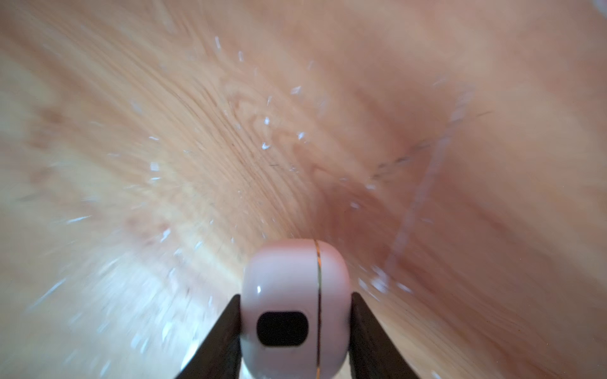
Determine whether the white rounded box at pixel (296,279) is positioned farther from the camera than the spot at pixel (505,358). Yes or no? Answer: no
